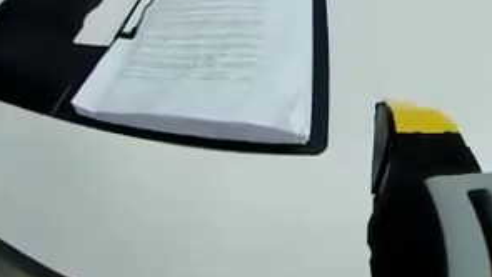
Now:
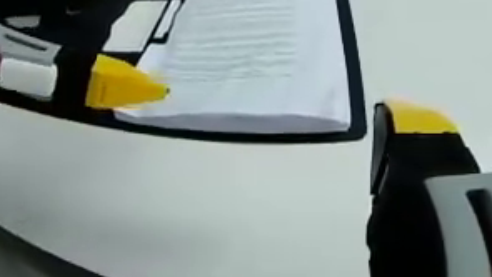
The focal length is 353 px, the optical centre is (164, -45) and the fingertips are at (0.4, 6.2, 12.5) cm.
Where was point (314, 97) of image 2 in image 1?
[270, 104]
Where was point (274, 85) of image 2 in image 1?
[229, 89]
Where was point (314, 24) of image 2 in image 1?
[283, 24]
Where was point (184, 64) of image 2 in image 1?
[145, 61]
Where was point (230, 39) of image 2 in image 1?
[195, 37]
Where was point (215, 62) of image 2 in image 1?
[176, 61]
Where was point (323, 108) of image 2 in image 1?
[279, 117]
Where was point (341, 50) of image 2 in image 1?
[309, 54]
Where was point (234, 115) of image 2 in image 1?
[185, 118]
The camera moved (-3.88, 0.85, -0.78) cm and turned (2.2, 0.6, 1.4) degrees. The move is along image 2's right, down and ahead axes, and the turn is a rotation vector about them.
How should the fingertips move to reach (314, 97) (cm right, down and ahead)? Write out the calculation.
Same point in image 1: (270, 104)
Lens distortion: too large to triangulate
Depth by eye ≈ 25.9 cm
Right of the camera ≈ 12.6 cm
Down from the camera ≈ 11.8 cm
Offset = (right, down, depth) − fingertips = (12.6, 11.8, 25.9) − (0.4, 6.2, 12.5) = (12.2, 5.6, 13.4) cm
Between the fingers? no
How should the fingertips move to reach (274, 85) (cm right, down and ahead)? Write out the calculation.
Same point in image 1: (229, 89)
Lens distortion: too large to triangulate
Depth by eye ≈ 28.5 cm
Right of the camera ≈ 9.7 cm
Down from the camera ≈ 11.4 cm
Offset = (right, down, depth) − fingertips = (9.7, 11.4, 28.5) − (0.4, 6.2, 12.5) = (9.3, 5.2, 16.0) cm
Between the fingers? no
